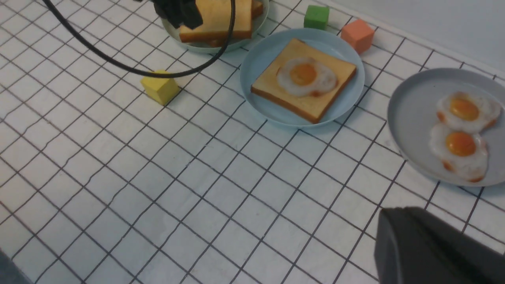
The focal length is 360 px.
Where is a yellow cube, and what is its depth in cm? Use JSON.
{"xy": [162, 88], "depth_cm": 53.0}
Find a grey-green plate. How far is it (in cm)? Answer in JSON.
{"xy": [200, 47], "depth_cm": 59.1}
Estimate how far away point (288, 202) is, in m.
0.464
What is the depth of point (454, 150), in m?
0.477
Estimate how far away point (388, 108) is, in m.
0.506
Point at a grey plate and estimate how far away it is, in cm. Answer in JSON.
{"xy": [418, 94], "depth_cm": 53.4}
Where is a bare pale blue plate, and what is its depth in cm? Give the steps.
Pixel: (323, 40)
Opposite edges: (240, 78), (364, 78)
Size in the image = 364 - 240 = 124 px
Physical size ≈ 18.9 cm
Distance = focal length * physical size / size in the image = 360 * 18.9 / 124 = 54.9 cm
